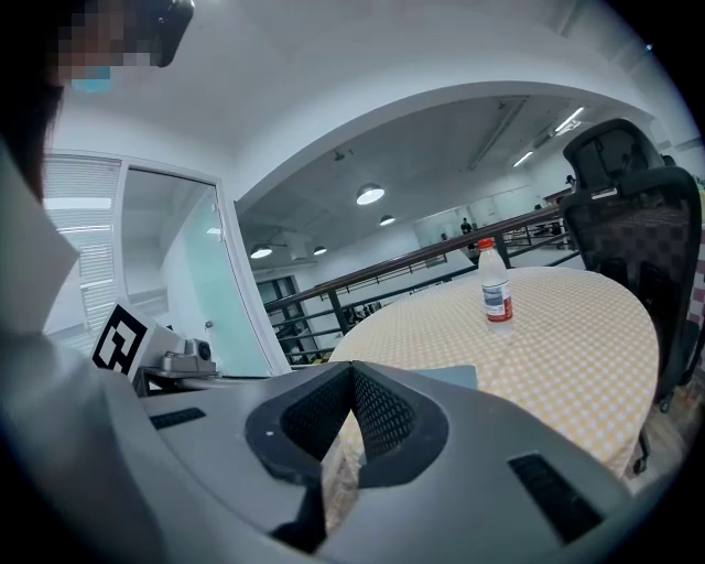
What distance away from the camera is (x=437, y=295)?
766 mm

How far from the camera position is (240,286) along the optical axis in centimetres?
133.3

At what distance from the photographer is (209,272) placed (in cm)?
139.2

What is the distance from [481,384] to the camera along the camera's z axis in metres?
0.21

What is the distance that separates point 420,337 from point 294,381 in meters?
0.47

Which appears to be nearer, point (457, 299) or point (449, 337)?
point (449, 337)

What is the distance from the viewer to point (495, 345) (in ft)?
0.93

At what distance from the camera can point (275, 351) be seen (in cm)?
142.5

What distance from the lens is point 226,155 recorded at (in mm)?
1393

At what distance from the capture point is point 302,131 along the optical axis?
45.31 inches

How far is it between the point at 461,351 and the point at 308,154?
5.591ft

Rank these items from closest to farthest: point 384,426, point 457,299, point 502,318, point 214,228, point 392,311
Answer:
point 384,426
point 502,318
point 457,299
point 392,311
point 214,228

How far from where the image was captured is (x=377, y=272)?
4.020 feet

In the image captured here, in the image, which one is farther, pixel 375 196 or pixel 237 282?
pixel 375 196

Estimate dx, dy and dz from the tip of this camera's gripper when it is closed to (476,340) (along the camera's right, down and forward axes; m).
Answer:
(0.310, 0.097, 0.224)

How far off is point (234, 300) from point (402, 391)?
1712 mm

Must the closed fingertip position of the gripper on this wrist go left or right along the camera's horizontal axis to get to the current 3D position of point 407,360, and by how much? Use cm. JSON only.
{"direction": "right", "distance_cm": 14.7}

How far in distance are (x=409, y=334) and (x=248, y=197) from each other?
1.91 meters

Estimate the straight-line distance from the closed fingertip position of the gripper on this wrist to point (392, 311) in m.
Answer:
0.73

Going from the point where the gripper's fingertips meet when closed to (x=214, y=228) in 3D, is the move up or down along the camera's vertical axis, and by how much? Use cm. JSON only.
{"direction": "up", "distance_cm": 53.8}

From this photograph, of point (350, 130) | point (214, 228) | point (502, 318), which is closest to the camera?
point (502, 318)

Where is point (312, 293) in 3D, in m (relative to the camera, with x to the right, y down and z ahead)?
(-0.336, 0.129, 1.424)

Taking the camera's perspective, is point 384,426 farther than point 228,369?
No

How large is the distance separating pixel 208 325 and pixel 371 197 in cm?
310.7

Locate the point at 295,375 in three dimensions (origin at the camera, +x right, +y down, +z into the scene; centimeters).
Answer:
(-3.2, 5.7, 8.7)

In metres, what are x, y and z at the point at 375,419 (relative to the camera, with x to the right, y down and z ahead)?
(0.013, 0.078, 0.075)

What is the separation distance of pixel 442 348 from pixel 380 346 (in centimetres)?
19.7
